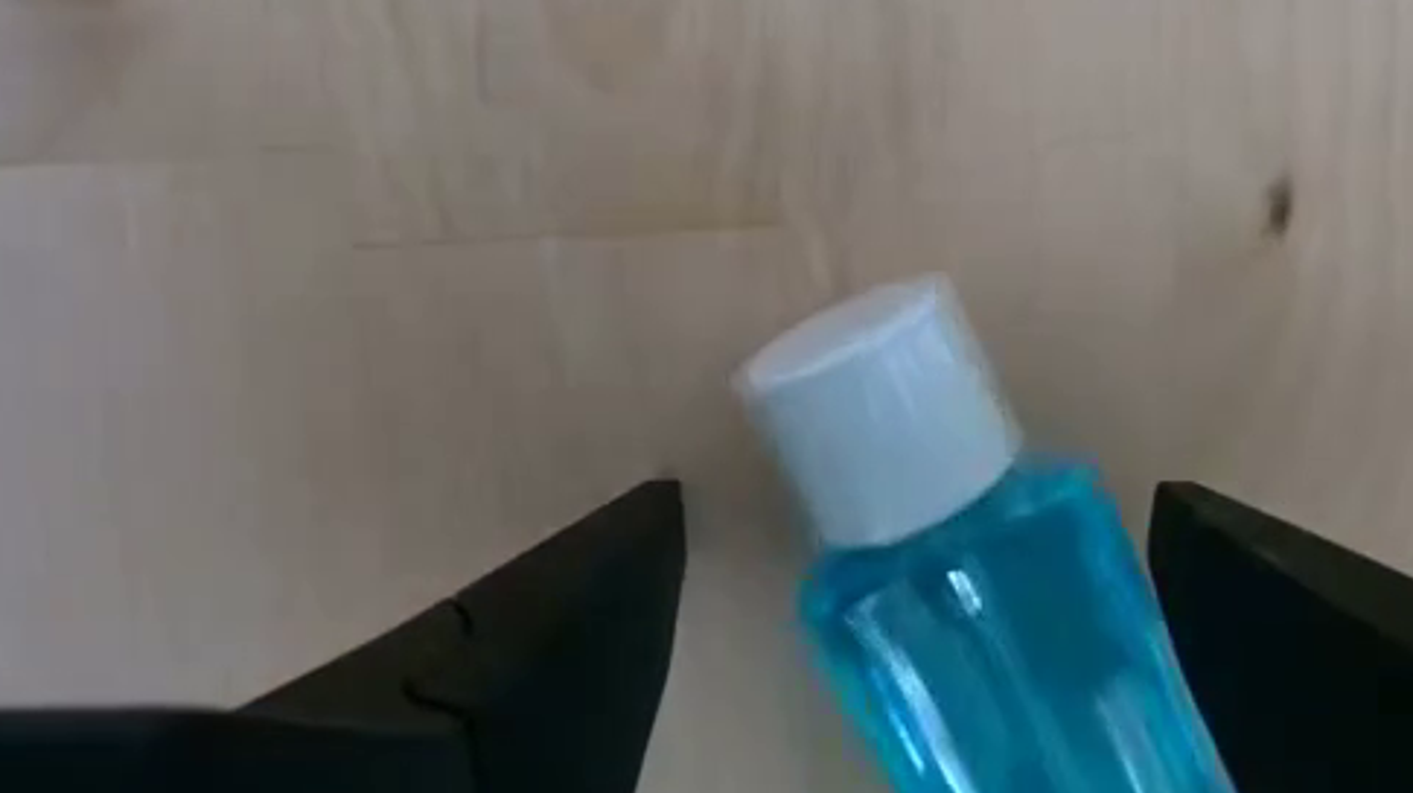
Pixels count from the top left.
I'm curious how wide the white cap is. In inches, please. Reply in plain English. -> Side to side, the width of the white cap is about 0.9 inches.
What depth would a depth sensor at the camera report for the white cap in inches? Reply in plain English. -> Measured from the camera, the white cap is 3.7 inches away.
